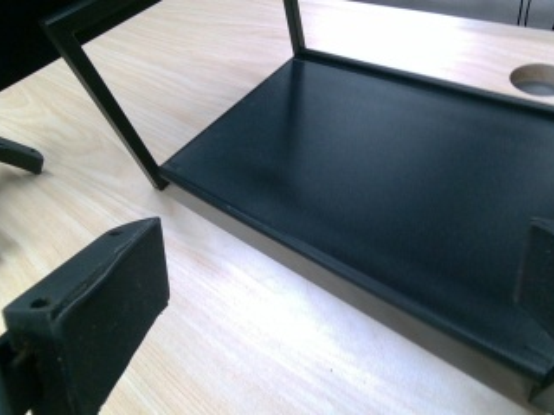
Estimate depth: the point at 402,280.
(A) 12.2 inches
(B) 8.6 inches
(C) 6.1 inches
B
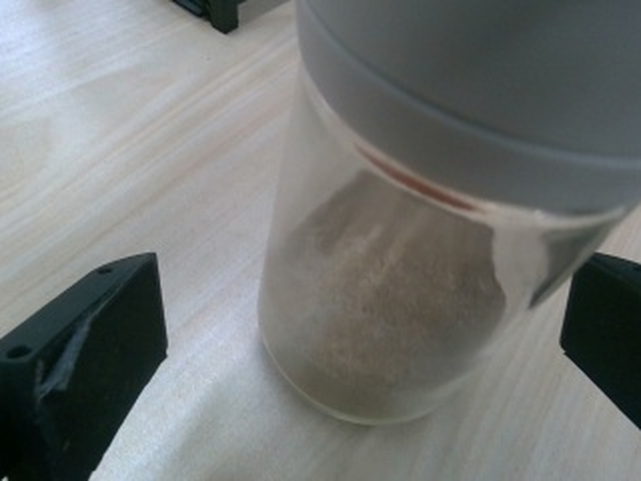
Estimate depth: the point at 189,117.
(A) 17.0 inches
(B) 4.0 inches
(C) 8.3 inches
C
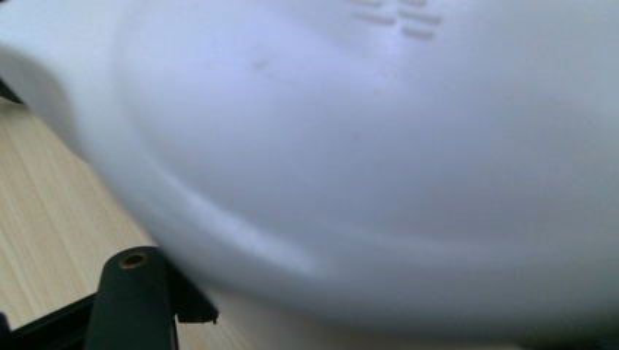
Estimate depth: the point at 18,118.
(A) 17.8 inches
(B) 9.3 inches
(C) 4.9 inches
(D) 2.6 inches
B
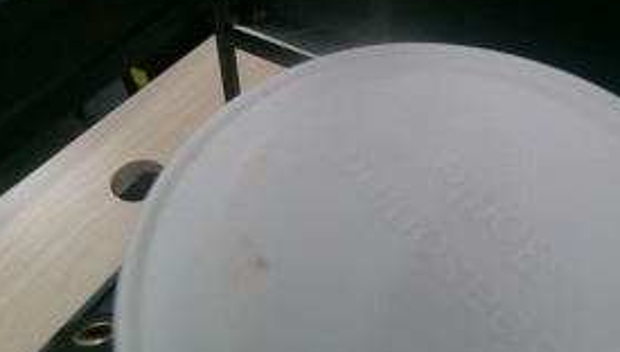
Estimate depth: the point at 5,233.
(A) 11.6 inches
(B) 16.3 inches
B
